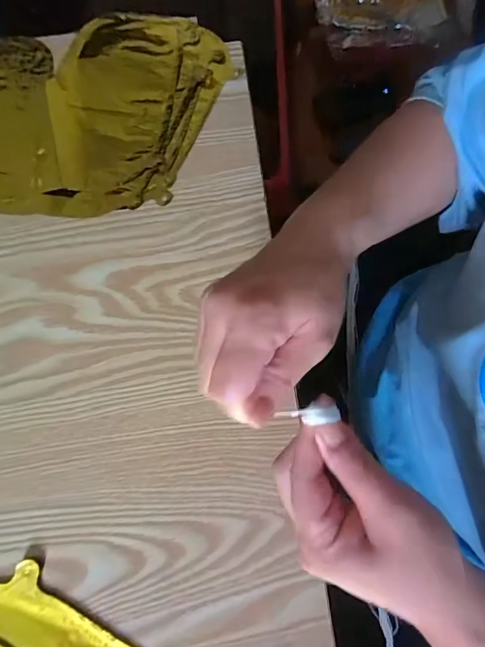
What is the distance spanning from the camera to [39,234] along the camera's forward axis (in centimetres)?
39.3

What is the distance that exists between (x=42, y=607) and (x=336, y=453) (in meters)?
0.239

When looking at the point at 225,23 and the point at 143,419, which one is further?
the point at 225,23

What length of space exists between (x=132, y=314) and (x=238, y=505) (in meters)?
0.171

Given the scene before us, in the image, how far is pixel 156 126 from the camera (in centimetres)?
40.9

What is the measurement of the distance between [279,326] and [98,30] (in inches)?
16.89

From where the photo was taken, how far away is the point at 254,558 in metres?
0.294

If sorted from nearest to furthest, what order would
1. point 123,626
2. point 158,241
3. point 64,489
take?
point 123,626 → point 64,489 → point 158,241

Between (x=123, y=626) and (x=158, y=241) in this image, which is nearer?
(x=123, y=626)

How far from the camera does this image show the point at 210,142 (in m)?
0.394

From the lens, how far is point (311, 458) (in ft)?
0.695

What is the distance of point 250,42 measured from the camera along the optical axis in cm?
102.1

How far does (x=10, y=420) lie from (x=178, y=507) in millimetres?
148

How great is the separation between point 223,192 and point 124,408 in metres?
0.202

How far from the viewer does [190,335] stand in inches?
13.59

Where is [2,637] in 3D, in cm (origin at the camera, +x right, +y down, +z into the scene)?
(-15.2, 20.7, 31.1)

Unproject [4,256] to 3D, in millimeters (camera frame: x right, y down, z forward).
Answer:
(-197, -60, 391)

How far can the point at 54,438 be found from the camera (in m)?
0.342

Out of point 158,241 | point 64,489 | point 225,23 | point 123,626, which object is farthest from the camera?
point 225,23

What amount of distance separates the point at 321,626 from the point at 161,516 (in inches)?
5.20

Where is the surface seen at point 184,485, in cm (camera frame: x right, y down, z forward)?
(-3.6, 11.7, 31.6)

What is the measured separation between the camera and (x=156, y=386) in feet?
1.112
